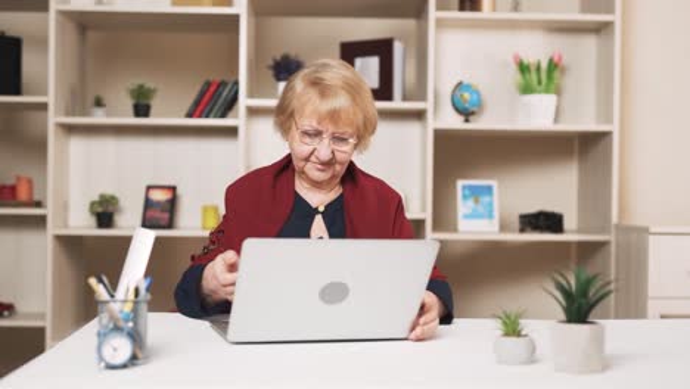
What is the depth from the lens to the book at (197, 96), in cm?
360.4
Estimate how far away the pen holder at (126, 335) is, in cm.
142.1
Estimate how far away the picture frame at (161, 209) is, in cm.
366.8
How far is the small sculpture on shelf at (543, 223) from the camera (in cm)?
367.6
